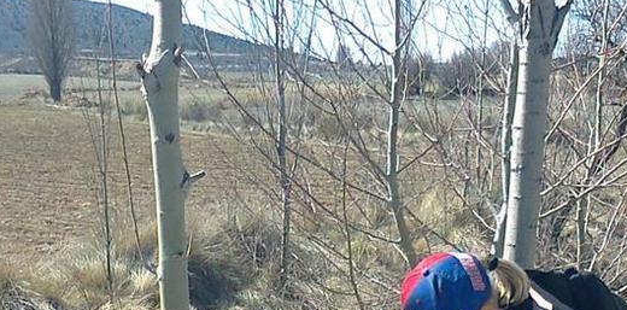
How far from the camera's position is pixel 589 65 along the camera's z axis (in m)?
4.09

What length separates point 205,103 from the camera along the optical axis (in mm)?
4743

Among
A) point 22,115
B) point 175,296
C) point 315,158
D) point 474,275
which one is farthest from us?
point 22,115

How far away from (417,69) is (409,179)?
215 cm

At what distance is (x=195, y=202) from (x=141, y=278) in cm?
308

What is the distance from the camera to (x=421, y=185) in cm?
601

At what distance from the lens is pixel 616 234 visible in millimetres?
4795

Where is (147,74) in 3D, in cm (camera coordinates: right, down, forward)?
(-44, -22, 191)

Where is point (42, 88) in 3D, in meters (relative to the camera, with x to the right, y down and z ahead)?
(-18.82, -4.61, 49.27)

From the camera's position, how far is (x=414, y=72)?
3800mm

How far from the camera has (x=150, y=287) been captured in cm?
532

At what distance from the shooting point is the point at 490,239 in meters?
5.13

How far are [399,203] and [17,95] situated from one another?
48.6 metres

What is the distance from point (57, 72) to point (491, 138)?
35153mm

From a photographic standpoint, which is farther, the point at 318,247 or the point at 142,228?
the point at 142,228

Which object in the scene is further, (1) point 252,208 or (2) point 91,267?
(1) point 252,208

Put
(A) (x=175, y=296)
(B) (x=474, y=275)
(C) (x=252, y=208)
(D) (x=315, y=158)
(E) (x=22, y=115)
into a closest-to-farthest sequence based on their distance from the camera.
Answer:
(B) (x=474, y=275), (A) (x=175, y=296), (D) (x=315, y=158), (C) (x=252, y=208), (E) (x=22, y=115)

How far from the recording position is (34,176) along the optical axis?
1624cm

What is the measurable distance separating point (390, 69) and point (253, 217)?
3566 millimetres

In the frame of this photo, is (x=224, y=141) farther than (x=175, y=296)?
Yes

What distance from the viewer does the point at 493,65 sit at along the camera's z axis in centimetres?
400

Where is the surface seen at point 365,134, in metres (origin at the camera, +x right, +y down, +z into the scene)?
(0.26, -0.10, 3.66)

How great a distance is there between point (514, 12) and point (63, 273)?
169 inches
